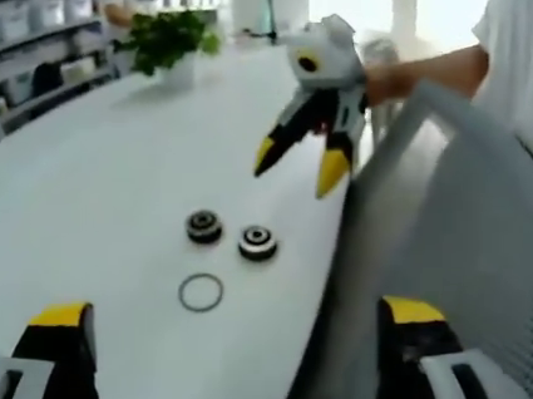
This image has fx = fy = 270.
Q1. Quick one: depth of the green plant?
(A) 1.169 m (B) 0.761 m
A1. B

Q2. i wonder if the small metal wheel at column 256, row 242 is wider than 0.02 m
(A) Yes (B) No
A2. A

